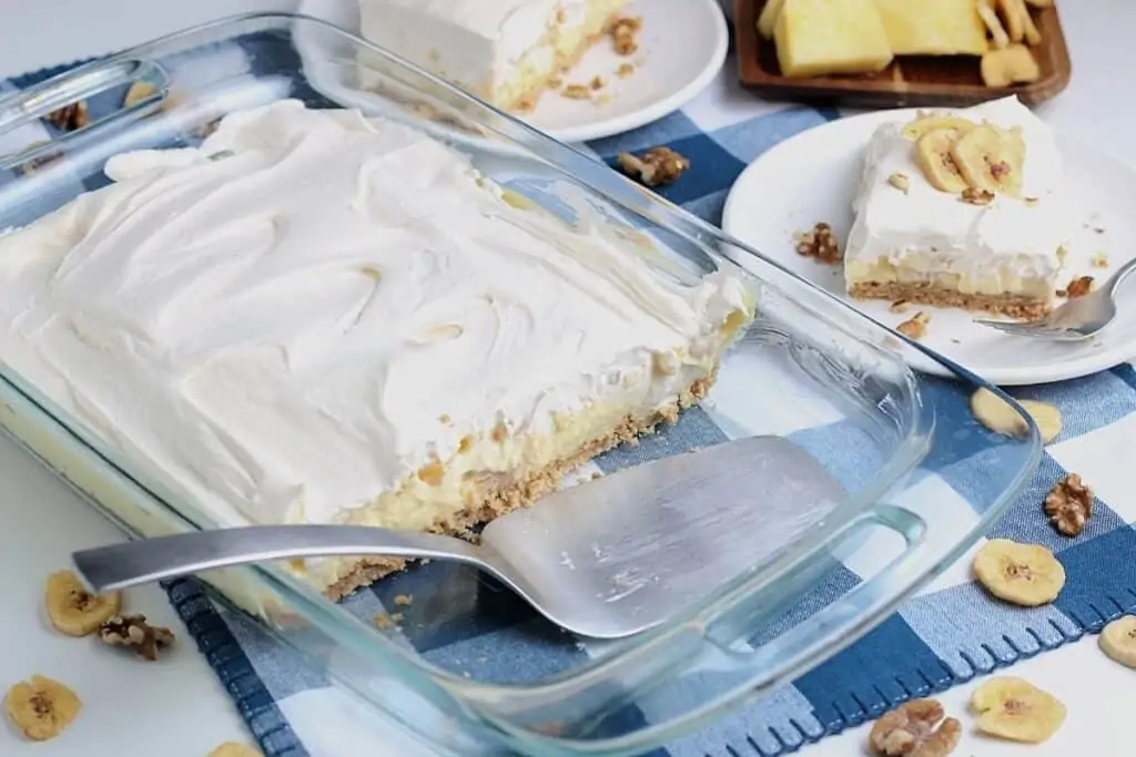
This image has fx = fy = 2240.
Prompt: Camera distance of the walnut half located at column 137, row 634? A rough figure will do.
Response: 77 centimeters

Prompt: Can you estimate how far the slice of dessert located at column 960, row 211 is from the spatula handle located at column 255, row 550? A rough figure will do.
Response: 38 centimeters

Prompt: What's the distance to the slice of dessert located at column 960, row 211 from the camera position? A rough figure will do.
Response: 94 centimeters

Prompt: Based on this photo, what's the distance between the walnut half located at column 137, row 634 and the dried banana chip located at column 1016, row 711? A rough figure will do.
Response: 30 centimeters

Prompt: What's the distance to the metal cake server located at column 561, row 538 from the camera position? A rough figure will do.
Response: 78 centimeters

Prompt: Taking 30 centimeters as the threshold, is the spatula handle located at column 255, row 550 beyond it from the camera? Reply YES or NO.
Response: YES

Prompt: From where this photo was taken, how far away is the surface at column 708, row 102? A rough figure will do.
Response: 110 centimeters

